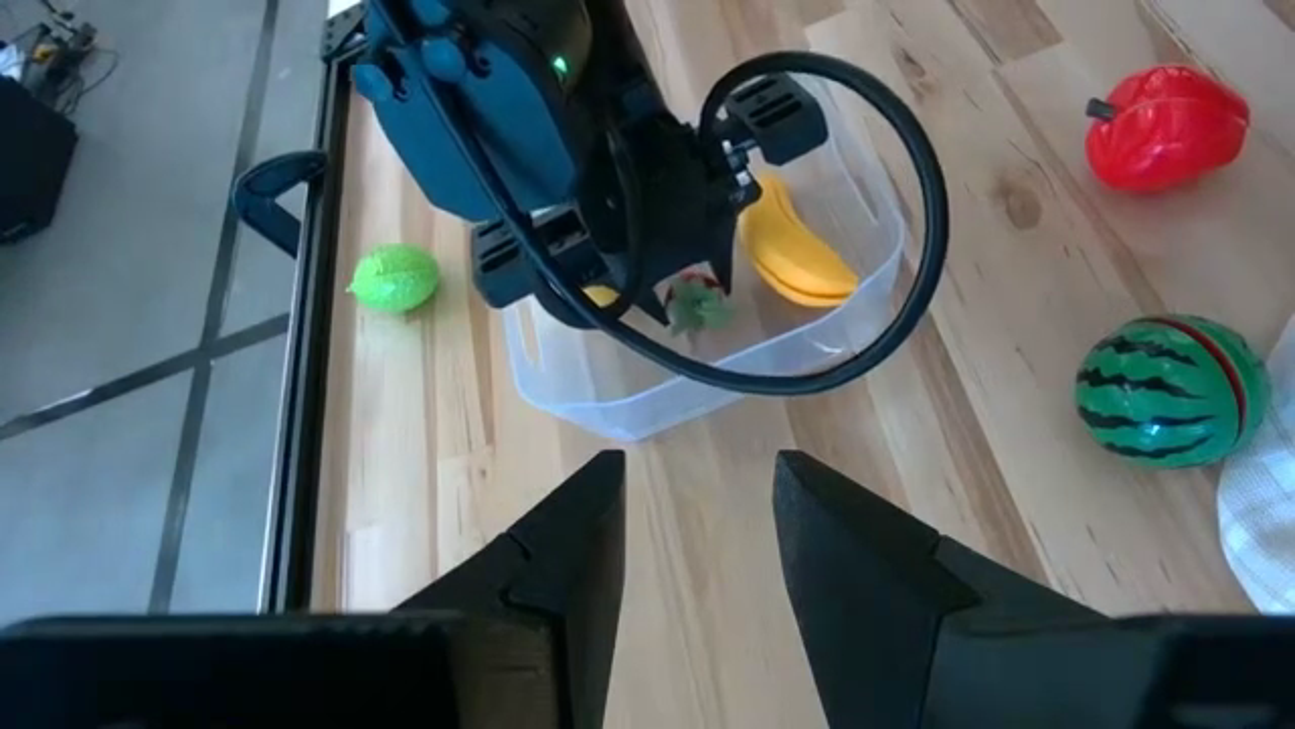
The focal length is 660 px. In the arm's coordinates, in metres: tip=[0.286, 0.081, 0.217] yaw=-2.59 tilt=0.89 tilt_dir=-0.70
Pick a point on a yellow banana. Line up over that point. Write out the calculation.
Yellow banana: pixel (794, 248)
Where the gripper would land: (858, 625)
Offset right in the image ≈ -0.003 m
Offset up in the image ≈ 0.184 m
Image right, in the arm's axes = (cos(yaw), sin(yaw)) = (cos(-2.59), sin(-2.59)) = (-0.852, -0.524)
Image up, in the arm's axes = (-sin(yaw), cos(yaw)) = (0.524, -0.852)
Move = offset right × image right + offset up × image up = -0.003 × (-0.852, -0.524) + 0.184 × (0.524, -0.852) = (0.099, -0.155) m
Target = tip + move = (0.286, 0.081) + (0.099, -0.155) = (0.385, -0.074) m
Length of the move = √(0.099² + (-0.155)²) = 0.184 m
Already lined up (within 0.02 m)? 0.184 ≥ 0.02, so no
